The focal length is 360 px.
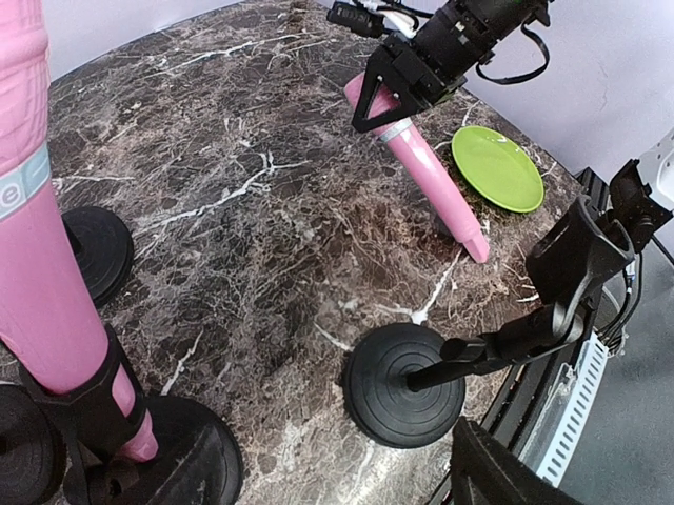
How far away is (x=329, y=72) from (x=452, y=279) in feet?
1.150

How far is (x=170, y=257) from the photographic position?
12.27 inches

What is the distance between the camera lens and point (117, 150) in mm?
356

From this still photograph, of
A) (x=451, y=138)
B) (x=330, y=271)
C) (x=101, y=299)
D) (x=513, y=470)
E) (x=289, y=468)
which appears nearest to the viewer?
(x=513, y=470)

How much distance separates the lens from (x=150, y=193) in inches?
13.33

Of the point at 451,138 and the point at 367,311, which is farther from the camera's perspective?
the point at 451,138

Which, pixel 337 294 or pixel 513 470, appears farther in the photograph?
pixel 337 294

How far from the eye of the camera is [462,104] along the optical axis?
527 mm

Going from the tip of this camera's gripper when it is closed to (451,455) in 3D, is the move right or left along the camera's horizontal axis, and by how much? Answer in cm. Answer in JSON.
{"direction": "right", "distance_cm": 2.6}

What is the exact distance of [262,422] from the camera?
0.262 metres

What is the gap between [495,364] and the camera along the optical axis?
171 millimetres

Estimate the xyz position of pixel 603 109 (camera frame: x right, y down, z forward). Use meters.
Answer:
(0.473, -0.247, 0.459)

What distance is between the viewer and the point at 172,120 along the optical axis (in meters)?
0.391

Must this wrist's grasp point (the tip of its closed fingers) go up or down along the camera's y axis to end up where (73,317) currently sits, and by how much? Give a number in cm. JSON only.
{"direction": "up", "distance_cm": 3.6}

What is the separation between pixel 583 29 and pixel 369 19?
1.362 ft

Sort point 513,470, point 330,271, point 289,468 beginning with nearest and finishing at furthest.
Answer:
point 513,470, point 289,468, point 330,271

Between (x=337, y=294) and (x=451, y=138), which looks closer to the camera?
(x=337, y=294)

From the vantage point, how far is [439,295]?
0.349m

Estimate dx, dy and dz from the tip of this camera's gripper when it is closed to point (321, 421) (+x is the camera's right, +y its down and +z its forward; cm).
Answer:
(-0.7, 8.1, 17.9)

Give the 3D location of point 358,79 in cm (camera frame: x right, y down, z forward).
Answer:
(2.9, -16.5, 31.5)

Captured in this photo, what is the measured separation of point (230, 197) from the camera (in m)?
0.355

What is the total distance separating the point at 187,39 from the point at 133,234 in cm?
37.0

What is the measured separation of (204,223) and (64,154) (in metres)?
0.214

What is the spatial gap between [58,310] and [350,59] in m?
0.564

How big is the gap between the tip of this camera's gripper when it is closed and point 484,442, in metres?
0.041

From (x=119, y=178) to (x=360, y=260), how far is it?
0.271 meters

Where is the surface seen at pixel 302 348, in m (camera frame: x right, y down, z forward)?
(-0.021, 0.080, 0.298)
